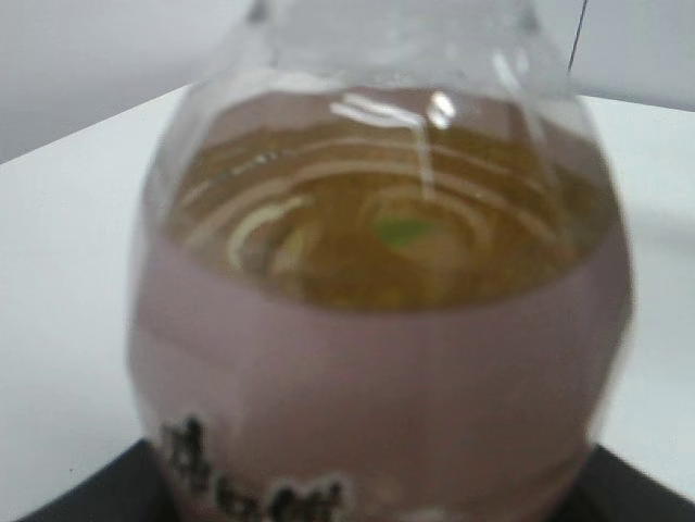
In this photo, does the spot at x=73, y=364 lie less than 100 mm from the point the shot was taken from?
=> no
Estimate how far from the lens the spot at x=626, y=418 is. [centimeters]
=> It's 20.2 cm away.
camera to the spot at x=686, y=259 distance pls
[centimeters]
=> 28.1 cm, roughly.
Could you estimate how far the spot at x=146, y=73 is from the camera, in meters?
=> 0.500 m or so.
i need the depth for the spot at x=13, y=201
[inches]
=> About 11.9 in.
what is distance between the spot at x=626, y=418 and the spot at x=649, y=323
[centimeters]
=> About 6.0 cm apart.
